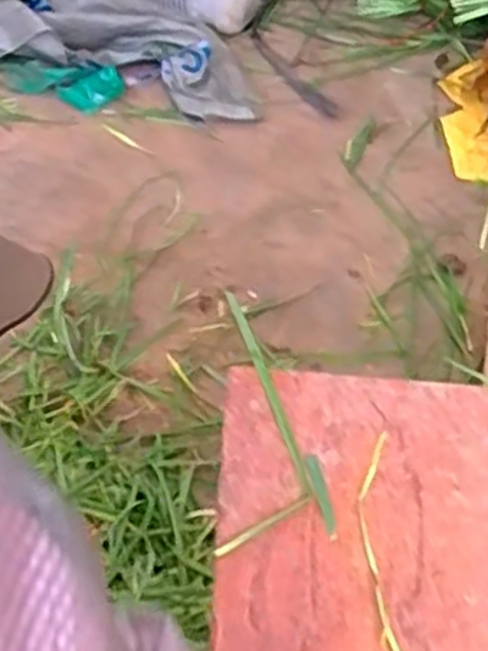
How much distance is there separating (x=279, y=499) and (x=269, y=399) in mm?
69

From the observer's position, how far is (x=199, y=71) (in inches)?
52.17

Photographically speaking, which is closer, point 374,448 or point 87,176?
point 374,448

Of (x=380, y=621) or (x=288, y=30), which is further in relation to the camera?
(x=288, y=30)

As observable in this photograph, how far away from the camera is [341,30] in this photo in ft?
4.831

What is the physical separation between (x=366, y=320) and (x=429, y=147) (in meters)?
0.363

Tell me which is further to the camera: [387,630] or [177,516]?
[177,516]

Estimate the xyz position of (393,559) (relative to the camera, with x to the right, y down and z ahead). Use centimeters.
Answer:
(8.7, 13.5, 54.9)

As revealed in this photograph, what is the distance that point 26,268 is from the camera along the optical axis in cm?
68.2

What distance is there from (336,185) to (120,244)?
34.4 centimetres

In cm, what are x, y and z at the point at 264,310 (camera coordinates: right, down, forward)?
(2.6, -2.3, 116.1)

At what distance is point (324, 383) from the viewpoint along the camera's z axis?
2.002 ft

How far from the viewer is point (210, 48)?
1351 millimetres

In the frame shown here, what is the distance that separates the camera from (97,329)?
3.605 feet

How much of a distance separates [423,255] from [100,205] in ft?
1.526

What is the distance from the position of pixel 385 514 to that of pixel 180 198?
2.555 feet

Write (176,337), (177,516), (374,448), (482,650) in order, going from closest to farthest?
1. (482,650)
2. (374,448)
3. (177,516)
4. (176,337)

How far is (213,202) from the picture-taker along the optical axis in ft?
4.208

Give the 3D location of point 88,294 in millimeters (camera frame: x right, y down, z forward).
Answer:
(-210, -42, 1147)

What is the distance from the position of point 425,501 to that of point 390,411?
0.062 m

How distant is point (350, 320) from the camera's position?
114.0 cm

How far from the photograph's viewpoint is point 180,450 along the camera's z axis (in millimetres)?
982

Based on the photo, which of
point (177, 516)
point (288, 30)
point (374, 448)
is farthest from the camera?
point (288, 30)
